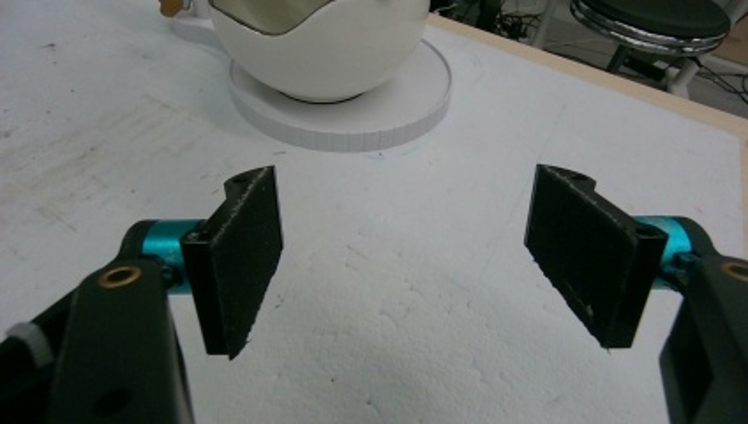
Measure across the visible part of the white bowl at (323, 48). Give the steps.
True span: about 10.9 cm
Edge pixels: (226, 51), (411, 51)
Apparent span = 411 - 226 = 185 px
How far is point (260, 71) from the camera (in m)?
0.223
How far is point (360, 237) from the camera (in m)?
0.203
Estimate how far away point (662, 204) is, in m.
0.237
